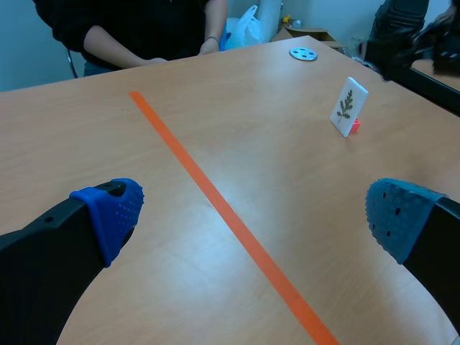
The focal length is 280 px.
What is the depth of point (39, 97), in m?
0.49
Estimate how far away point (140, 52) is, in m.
0.80
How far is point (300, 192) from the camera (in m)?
0.41
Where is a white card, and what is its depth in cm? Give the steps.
Pixel: (353, 95)
Endpoints: (337, 129), (359, 83)
Span in the image = sqrt((359 - 337)^2 + (129 - 83)^2) = 51 px
Actual span ≈ 9.0 cm
Depth = focal length * actual span / span in the image = 280 * 9.0 / 51 = 49.4 cm
